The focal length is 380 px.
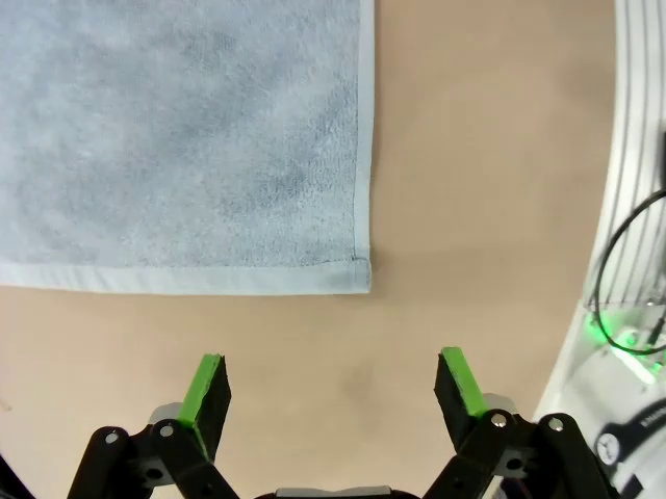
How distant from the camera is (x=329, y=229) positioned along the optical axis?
0.19 m

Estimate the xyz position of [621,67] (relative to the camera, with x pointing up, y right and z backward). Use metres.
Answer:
(0.193, 0.298, -0.269)

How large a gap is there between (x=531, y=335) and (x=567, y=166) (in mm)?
106

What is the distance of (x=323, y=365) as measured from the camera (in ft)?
0.73

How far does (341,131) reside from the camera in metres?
0.17

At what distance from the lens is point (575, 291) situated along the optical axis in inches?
7.94

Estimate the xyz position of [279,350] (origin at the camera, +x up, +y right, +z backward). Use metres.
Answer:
(-0.057, -0.030, -0.218)

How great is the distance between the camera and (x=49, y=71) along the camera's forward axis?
15.3 centimetres

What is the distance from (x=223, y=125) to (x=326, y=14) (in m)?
0.07

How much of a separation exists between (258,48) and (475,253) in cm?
15.0

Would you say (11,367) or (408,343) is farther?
(11,367)

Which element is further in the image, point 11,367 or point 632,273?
point 632,273

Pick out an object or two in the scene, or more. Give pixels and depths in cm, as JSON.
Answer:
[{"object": "tan table", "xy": [489, 156], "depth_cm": 17.3}]

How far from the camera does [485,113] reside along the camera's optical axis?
166mm

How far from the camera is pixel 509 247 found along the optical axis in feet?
0.63

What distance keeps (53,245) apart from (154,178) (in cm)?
9.1

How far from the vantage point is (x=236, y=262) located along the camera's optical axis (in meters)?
0.20

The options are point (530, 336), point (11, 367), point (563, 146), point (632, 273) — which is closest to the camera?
point (563, 146)
